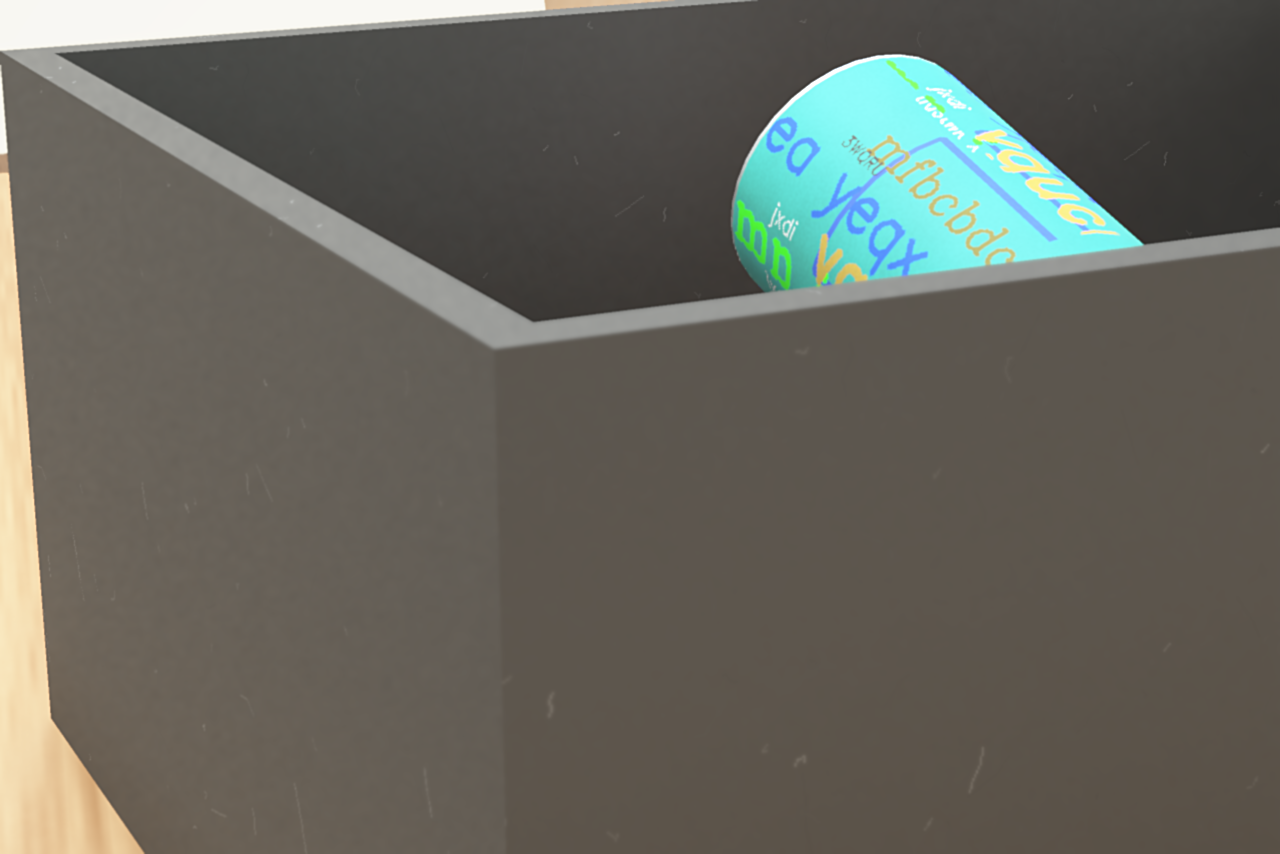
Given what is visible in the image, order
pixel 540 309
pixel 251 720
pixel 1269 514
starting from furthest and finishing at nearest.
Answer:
1. pixel 540 309
2. pixel 251 720
3. pixel 1269 514

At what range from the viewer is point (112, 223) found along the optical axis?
551 millimetres

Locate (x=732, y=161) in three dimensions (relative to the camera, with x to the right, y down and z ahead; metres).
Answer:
(0.025, -0.071, 0.709)

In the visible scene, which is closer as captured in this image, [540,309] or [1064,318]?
[1064,318]

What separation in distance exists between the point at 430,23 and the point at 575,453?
1.006 ft

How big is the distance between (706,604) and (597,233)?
31.2 cm

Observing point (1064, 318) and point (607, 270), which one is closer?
point (1064, 318)

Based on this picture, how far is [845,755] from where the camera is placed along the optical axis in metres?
0.413

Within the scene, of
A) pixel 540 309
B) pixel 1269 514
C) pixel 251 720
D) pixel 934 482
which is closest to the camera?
pixel 934 482

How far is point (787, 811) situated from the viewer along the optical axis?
41.1 cm

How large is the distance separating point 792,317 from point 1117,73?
0.394 metres

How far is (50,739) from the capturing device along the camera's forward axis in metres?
0.663

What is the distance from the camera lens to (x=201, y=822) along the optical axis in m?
0.551

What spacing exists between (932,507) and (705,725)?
4.8cm

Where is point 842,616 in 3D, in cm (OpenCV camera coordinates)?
(3.1, 2.9, 40.6)

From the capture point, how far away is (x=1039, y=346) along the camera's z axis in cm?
40.9

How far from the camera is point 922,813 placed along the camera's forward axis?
423mm

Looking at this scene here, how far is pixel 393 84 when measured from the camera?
0.661 meters

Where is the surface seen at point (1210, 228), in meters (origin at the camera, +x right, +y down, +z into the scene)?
(0.168, -0.058, 0.785)

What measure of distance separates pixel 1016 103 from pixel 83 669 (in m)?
0.301

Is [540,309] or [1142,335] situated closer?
[1142,335]

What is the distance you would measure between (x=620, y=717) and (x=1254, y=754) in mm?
122

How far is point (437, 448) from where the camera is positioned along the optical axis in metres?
0.394
